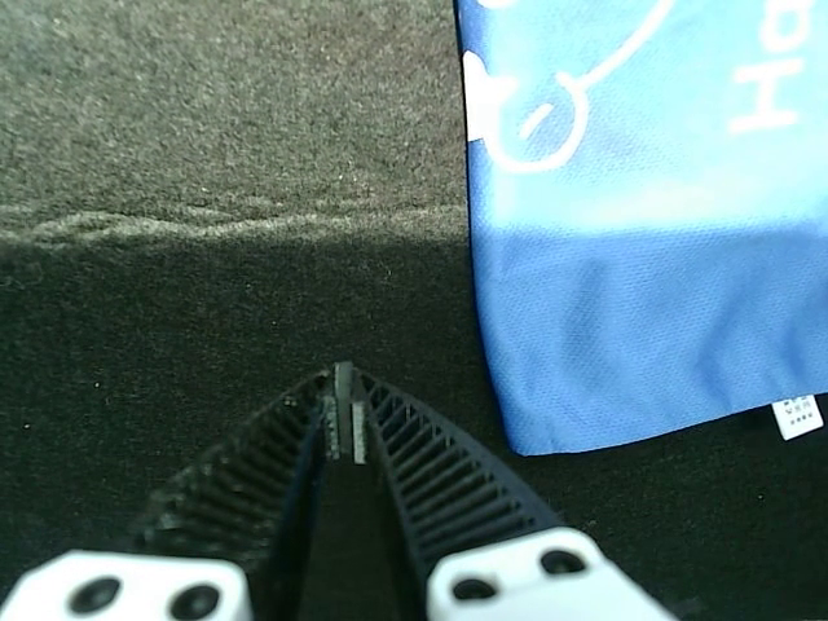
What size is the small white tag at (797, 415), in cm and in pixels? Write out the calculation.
Real span: about 1.6 cm
Edge pixels: (778, 422), (818, 408)
Span in the image = sqrt((818 - 778)^2 + (422 - 408)^2) = 42 px
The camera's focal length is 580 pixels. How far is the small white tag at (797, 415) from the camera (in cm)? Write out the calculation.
Distance from the camera = focal length * real span / span in the image = 580 * 1.6 / 42 = 22.1 cm
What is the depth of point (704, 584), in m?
0.23
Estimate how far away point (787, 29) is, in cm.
17.4
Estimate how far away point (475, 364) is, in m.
0.20
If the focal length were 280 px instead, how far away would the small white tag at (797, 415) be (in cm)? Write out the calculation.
Distance from the camera = focal length * real span / span in the image = 280 * 1.6 / 42 = 10.7 cm
